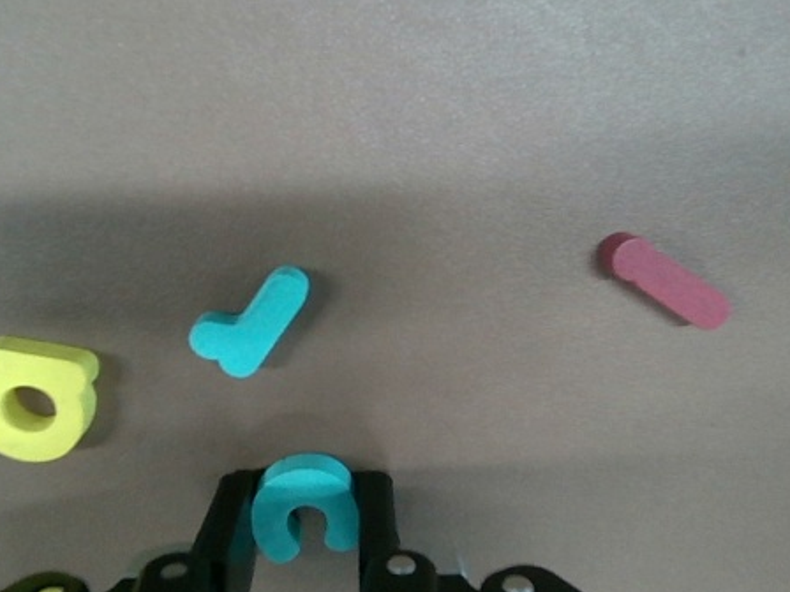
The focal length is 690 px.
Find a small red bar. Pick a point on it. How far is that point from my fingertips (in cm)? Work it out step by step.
Where the fingertips would meet: at (306, 516), depth ≈ 16.4 cm
Small red bar: at (665, 281), depth ≈ 14.2 cm
Ahead = object depth - fingertip depth = 14.2 - 16.4 = -2.2 cm
Right of the fingertips ≈ 7.6 cm
Down from the fingertips ≈ -5.7 cm
Straight-line distance = √(ahead² + right² + down²) = √((-2.2)² + 7.6² + (-5.7)²) = 9.8 cm
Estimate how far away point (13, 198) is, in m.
0.14
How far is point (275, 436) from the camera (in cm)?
15.5
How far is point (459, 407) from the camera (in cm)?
15.3
